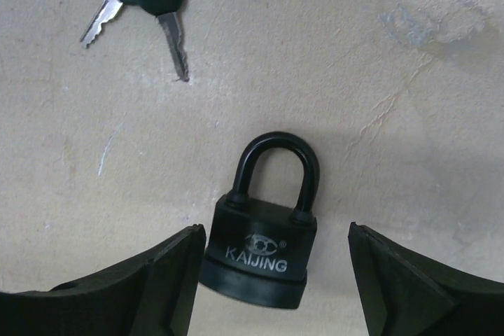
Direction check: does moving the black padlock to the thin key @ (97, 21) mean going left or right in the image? left
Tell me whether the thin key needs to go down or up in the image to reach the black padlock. down
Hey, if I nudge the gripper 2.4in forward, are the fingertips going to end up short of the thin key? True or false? true
